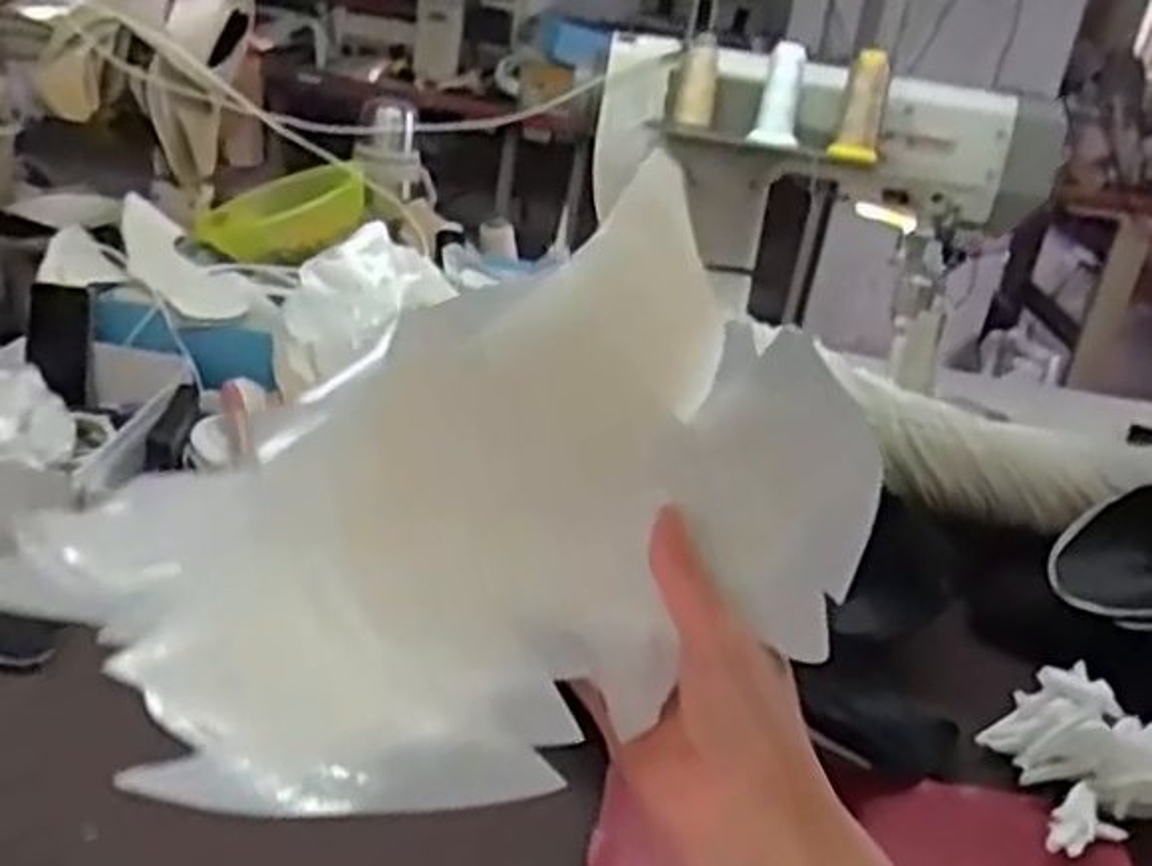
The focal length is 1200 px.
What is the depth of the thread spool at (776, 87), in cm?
148.5
